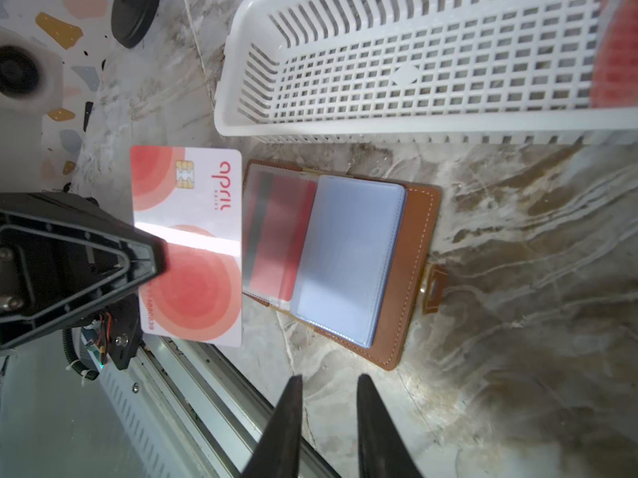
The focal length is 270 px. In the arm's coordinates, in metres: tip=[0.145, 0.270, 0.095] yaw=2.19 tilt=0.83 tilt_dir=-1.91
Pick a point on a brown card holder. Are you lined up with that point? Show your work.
Brown card holder: pixel (408, 271)
Where the gripper would land, going straight down: (393, 350)
Gap right in the image: about 0.012 m
Gap up in the image: about 0.042 m
Image right, in the arm's axes = (cos(yaw), sin(yaw)) = (cos(2.19), sin(2.19)) = (-0.580, 0.814)
Image up, in the arm's axes = (-sin(yaw), cos(yaw)) = (-0.814, -0.580)
Move = gap right * image right + gap up * image up = 0.012 * (-0.580, 0.814) + 0.042 * (-0.814, -0.580) = (-0.041, -0.015) m
Target = tip + move = (0.145, 0.270) + (-0.041, -0.015) = (0.104, 0.255) m
Distance to move = sqrt((-0.041)^2 + (-0.015)^2) = 0.044 m
Lined up (within 0.02 m)? 0.044 >= 0.02, so no
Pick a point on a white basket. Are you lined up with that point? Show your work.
White basket: pixel (333, 68)
Where the gripper would land, going straight down: (393, 350)
Gap right in the image: about -0.036 m
Gap up in the image: about 0.186 m
Image right, in the arm's axes = (cos(yaw), sin(yaw)) = (cos(2.19), sin(2.19)) = (-0.580, 0.814)
Image up, in the arm's axes = (-sin(yaw), cos(yaw)) = (-0.814, -0.580)
Move = gap right * image right + gap up * image up = -0.036 * (-0.580, 0.814) + 0.186 * (-0.814, -0.580) = (-0.131, -0.137) m
Target = tip + move = (0.145, 0.270) + (-0.131, -0.137) = (0.014, 0.133) m
Distance to move = sqrt((-0.131)^2 + (-0.137)^2) = 0.190 m
Lined up (within 0.02 m)? 0.190 >= 0.02, so no
